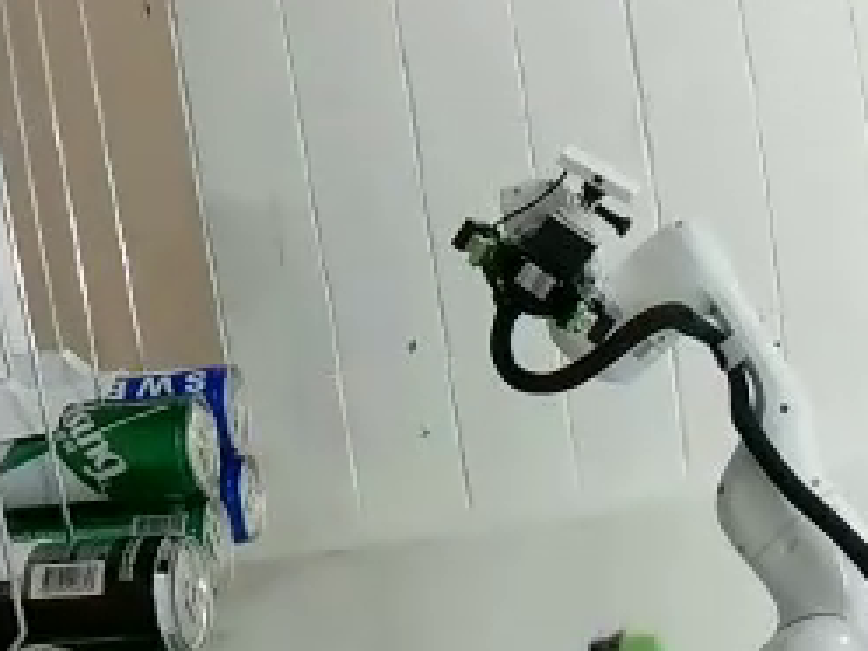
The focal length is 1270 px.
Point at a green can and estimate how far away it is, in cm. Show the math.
Position in the image: (145, 456)
Endpoints: (87, 404), (87, 502)
Apparent size = 502 - 404 = 98 px
Physical size ≈ 4.9 cm
Depth = focal length × physical size / apparent size = 1270 × 4.9 / 98 = 63.5 cm
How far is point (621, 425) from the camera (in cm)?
205.2
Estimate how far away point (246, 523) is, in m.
0.695
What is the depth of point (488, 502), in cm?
211.1
